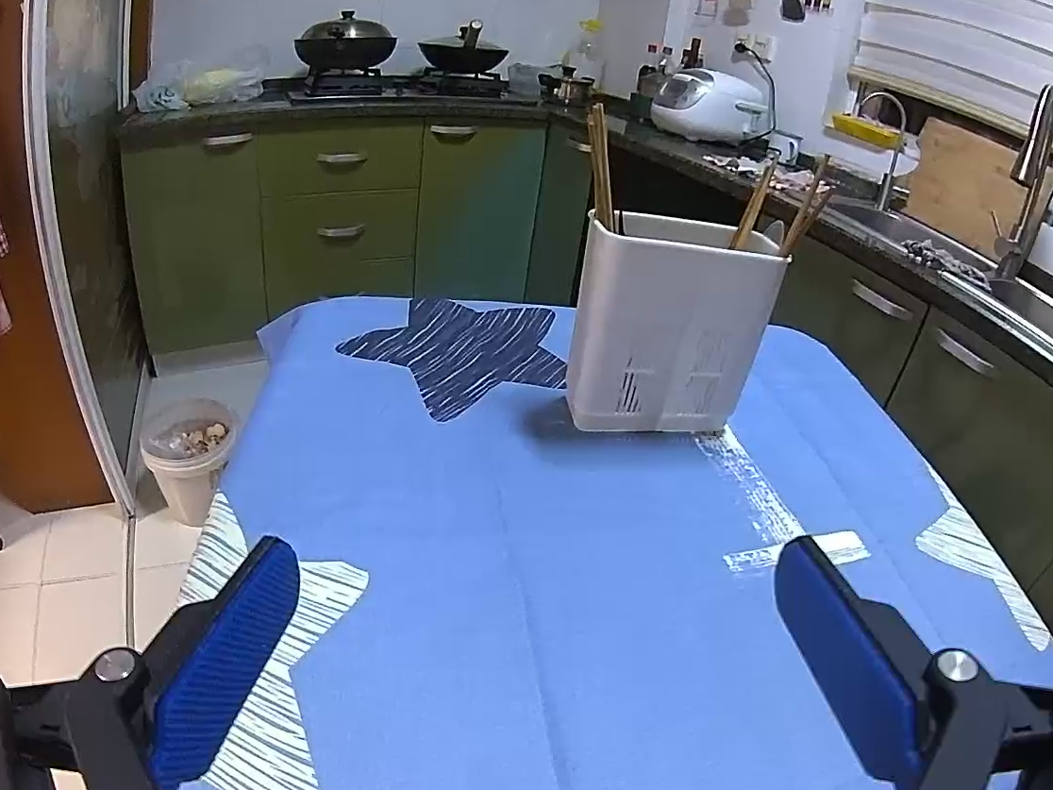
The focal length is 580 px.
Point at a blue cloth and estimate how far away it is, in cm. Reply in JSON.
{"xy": [576, 741], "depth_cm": 23.6}
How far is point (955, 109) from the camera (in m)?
1.094
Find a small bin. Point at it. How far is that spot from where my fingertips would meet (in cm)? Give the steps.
Where the fingertips would meet: pixel (535, 535), depth ≈ 13.1 cm
Small bin: pixel (675, 311), depth ≈ 39.1 cm
Ahead = object depth - fingertip depth = 39.1 - 13.1 = 26.0 cm
Right of the fingertips ≈ 9.6 cm
Down from the fingertips ≈ -8.4 cm
Distance = √(ahead² + right² + down²) = √(26.0² + 9.6² + (-8.4)²) = 29.0 cm
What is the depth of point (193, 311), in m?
1.513
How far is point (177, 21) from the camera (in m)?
1.393
